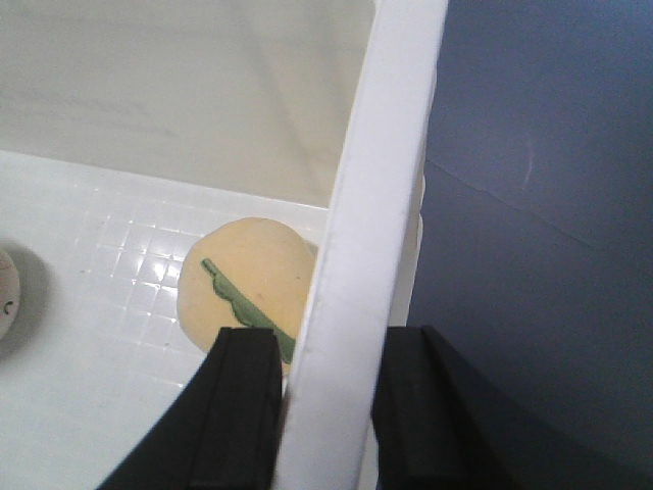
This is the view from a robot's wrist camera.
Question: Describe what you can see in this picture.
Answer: Black gripper fingers are on either side of a white container's rim, with a round pale orange item with a green strip inside and a dark blue surface outside.

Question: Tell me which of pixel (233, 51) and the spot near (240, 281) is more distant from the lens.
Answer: Comparing the spot near (240, 281) and pixel (233, 51), the more distant object is the spot near (240, 281).

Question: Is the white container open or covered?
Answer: It is open.

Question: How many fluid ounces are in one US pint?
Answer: There are 16 US fluid ounces in one US pint.

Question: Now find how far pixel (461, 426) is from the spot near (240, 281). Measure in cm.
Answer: In the real scene, the spot near (240, 281) and pixel (461, 426) are separated by 19.9 centimeters, point to point.

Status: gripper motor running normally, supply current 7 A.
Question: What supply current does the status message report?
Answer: 7 A

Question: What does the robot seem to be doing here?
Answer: It seems to be gripping the rim of a white container, perhaps to move it.

